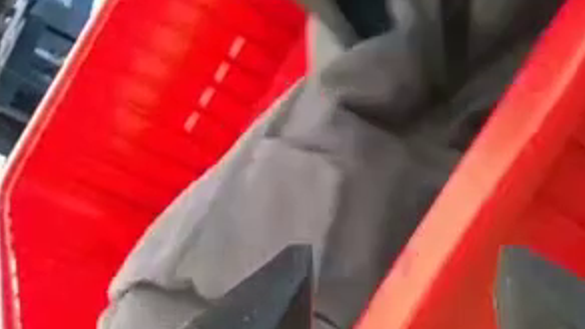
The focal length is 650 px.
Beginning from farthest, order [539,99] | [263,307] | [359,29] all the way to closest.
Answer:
[359,29] > [539,99] > [263,307]

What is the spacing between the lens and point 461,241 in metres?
0.175

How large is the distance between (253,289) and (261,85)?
643mm

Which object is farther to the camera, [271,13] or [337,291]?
[271,13]

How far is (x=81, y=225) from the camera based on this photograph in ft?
2.255

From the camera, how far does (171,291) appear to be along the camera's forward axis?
232 mm

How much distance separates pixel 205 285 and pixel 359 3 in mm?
115

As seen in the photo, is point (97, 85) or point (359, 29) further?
point (97, 85)

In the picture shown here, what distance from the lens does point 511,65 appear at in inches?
9.33

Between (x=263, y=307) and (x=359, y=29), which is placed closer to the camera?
(x=263, y=307)

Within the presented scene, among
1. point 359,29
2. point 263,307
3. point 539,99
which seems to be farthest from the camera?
point 359,29

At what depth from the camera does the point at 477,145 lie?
0.184 m

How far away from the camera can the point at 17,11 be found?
3.616m

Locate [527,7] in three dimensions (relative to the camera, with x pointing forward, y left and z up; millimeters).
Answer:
(233, -86, 58)

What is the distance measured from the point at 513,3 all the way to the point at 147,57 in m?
0.489

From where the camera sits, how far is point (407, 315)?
0.583ft

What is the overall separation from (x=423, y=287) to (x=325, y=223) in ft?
0.150

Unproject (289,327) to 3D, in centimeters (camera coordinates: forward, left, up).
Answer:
(8.2, 0.0, -2.0)

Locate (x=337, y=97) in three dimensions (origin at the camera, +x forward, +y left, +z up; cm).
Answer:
(22.9, -1.6, 2.4)

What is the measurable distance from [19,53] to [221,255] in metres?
3.713

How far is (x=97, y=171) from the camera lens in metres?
0.692

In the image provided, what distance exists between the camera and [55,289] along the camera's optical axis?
557 millimetres

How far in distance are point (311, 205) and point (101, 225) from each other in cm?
53.2
